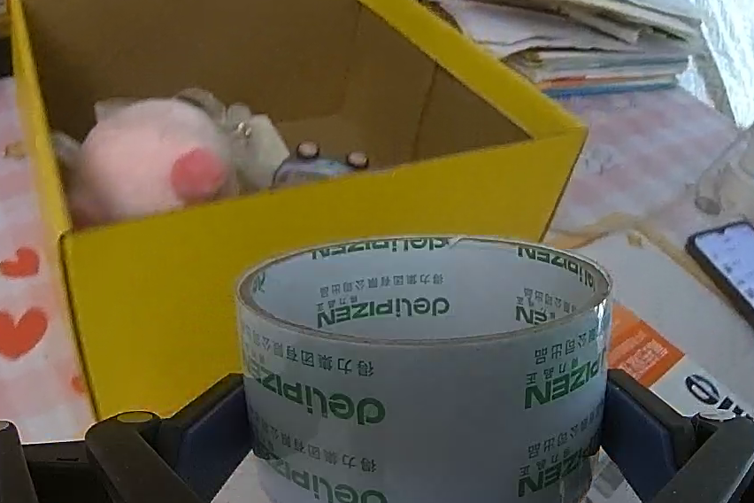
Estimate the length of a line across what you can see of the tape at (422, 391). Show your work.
Physical span ≈ 6.5 cm
Edges: (247, 403), (605, 388)
Apparent span = √((605 - 247)² + (403 - 388)²) = 358 px
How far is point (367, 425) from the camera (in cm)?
10.0
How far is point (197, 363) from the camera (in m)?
0.26
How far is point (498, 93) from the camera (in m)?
0.36
